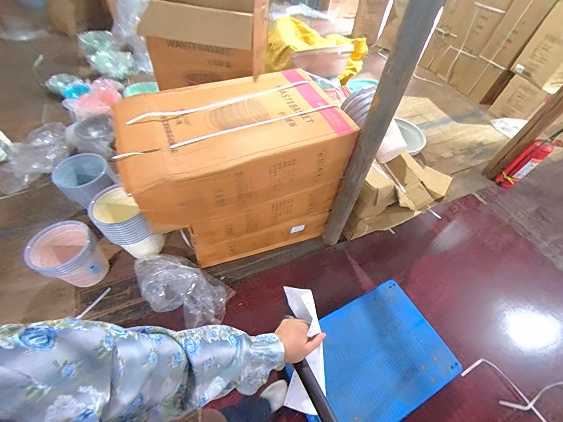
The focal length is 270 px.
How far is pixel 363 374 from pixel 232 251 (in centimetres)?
88.5

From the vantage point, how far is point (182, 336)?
367mm

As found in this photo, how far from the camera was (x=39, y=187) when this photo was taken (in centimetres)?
209.1

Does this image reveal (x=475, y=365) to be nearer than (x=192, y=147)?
No

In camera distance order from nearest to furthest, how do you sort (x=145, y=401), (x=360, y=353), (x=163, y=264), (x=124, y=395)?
(x=124, y=395) < (x=145, y=401) < (x=360, y=353) < (x=163, y=264)

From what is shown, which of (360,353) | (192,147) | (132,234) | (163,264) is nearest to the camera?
(192,147)

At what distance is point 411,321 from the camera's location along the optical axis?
1318mm

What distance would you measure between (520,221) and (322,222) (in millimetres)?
1631

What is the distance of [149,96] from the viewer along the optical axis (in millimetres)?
1154

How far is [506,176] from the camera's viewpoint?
216.5 centimetres

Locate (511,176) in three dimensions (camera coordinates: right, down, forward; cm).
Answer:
(185.7, -27.7, 214.2)

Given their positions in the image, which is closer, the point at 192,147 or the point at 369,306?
the point at 192,147

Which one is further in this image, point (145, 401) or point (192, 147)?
point (192, 147)

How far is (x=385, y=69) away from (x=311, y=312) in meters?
0.83

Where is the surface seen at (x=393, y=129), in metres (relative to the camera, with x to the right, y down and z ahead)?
(0.705, -0.514, 1.666)

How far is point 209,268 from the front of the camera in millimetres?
1613

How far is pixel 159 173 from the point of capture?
37.63 inches

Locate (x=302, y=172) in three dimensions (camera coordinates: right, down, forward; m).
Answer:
(0.091, -0.166, 1.133)

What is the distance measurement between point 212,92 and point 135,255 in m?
1.01

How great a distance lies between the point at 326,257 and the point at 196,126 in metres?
1.08

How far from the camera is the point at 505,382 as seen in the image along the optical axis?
1.31 metres

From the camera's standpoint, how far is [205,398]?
1.255 feet

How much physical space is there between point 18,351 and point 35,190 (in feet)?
8.53
